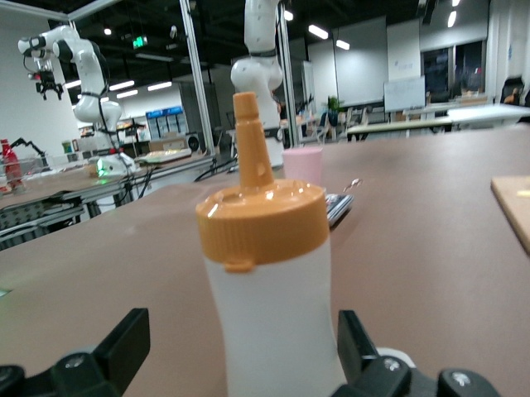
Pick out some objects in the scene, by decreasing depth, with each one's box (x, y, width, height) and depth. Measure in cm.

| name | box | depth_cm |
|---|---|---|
| pink cup | [283, 147, 39, 38] | 56.7 |
| orange-capped squeeze bottle | [196, 93, 149, 304] | 11.3 |

